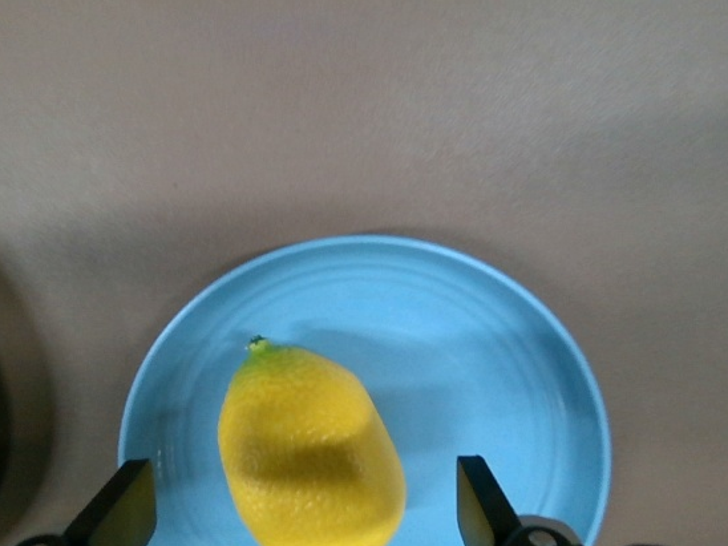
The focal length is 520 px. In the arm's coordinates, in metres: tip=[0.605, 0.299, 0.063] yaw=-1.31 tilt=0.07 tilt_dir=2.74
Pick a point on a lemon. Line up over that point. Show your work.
Lemon: at (315, 477)
Where the gripper would land: (307, 460)
Gap right in the picture ≈ 0.003 m
Gap up in the picture ≈ -0.006 m
Picture right, in the arm's axes = (cos(yaw), sin(yaw)) = (cos(-1.31), sin(-1.31)) = (0.258, -0.966)
Picture up, in the arm's axes = (-sin(yaw), cos(yaw)) = (0.966, 0.258)
Move = gap right × picture right + gap up × picture up = 0.003 × (0.258, -0.966) + (-0.006) × (0.966, 0.258) = (-0.005, -0.004) m
New position = tip + move = (0.605, 0.299) + (-0.005, -0.004) = (0.600, 0.295) m
Distance to move = √((-0.005)² + (-0.004)²) = 0.006 m
Lined up before moving (within 0.02 m)? 0.006 < 0.02, so yes
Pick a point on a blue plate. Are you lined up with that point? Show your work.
Blue plate: at (468, 368)
Where the gripper would land: (307, 460)
Gap right in the picture ≈ 0.062 m
Gap up in the picture ≈ 0.014 m
Picture right, in the arm's axes = (cos(yaw), sin(yaw)) = (cos(-1.31), sin(-1.31)) = (0.258, -0.966)
Picture up, in the arm's axes = (-sin(yaw), cos(yaw)) = (0.966, 0.258)
Move = gap right × picture right + gap up × picture up = 0.062 × (0.258, -0.966) + 0.014 × (0.966, 0.258) = (0.030, -0.056) m
New position = tip + move = (0.605, 0.299) + (0.030, -0.056) = (0.635, 0.243) m
Distance to move = √(0.030² + (-0.056)²) = 0.064 m
Lined up (within 0.02 m)? 0.064 ≥ 0.02, so no
